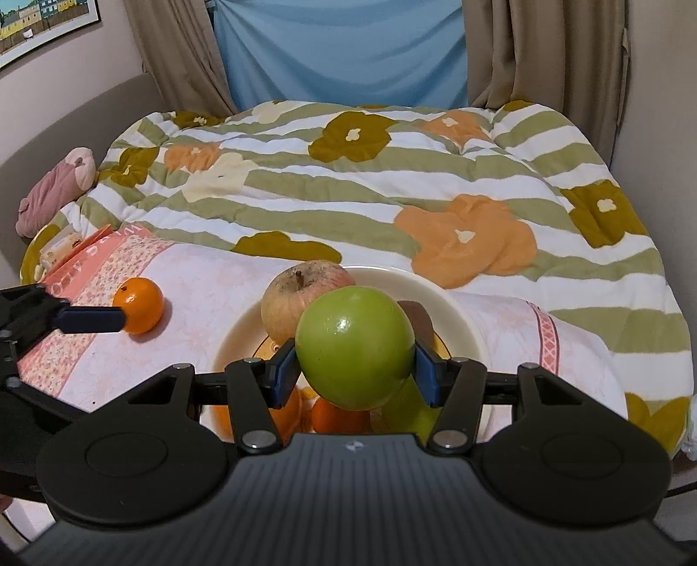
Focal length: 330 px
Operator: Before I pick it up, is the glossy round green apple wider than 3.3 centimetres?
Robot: yes
